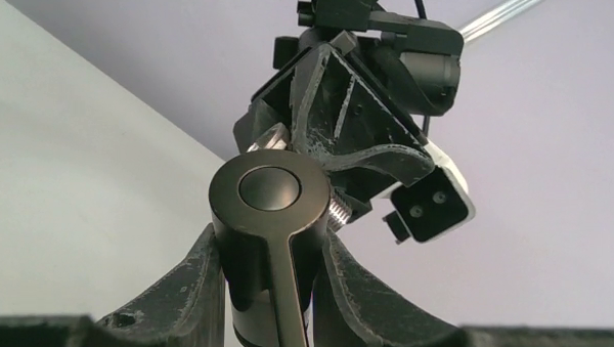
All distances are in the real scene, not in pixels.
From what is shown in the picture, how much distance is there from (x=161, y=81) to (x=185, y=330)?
32.57 inches

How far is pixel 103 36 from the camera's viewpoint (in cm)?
72.2

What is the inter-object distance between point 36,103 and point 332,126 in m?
0.471

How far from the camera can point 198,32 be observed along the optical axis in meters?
0.774

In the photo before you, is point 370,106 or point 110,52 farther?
point 110,52

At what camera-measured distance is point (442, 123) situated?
867 millimetres

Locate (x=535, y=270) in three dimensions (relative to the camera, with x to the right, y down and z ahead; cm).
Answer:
(37.4, 16.0, 74.4)

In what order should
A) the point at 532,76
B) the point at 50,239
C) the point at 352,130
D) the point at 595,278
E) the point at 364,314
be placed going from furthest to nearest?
1. the point at 532,76
2. the point at 595,278
3. the point at 50,239
4. the point at 352,130
5. the point at 364,314

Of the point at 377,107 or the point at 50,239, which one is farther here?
the point at 50,239

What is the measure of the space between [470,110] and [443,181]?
0.615 meters

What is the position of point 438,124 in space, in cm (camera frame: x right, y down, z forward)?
(25.1, -9.4, 86.9)

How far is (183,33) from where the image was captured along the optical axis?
76.7 cm

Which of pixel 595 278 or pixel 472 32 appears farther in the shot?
pixel 472 32

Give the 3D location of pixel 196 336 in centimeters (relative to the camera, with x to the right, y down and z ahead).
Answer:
(-1.8, 2.7, 7.1)

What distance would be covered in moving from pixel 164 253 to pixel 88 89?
270 mm

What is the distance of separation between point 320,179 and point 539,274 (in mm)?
754

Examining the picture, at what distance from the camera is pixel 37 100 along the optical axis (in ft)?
1.733

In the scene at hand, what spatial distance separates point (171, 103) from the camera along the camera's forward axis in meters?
0.878

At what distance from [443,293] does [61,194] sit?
2.063 feet

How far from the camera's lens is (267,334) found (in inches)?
4.76

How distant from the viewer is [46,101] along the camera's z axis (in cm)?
54.2

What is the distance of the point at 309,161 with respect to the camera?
0.112 metres

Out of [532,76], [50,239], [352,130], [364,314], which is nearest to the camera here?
[364,314]
